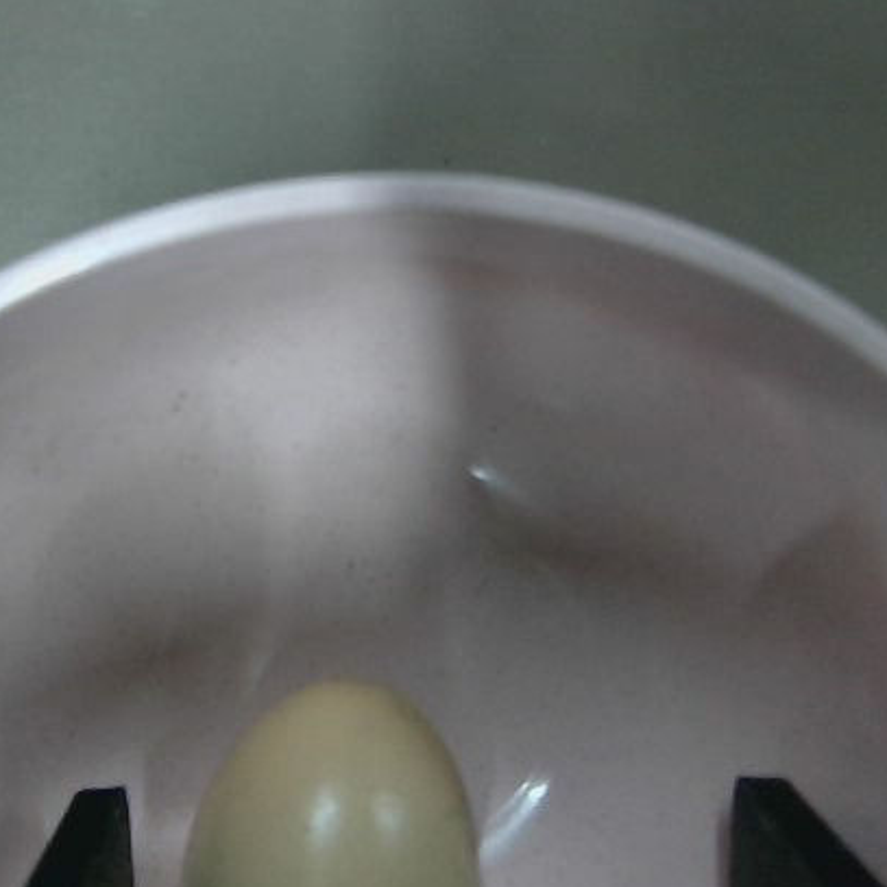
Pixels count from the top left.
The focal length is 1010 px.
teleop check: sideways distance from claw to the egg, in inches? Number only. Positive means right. -0.6
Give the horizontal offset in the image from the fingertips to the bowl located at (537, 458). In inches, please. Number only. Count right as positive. +0.6
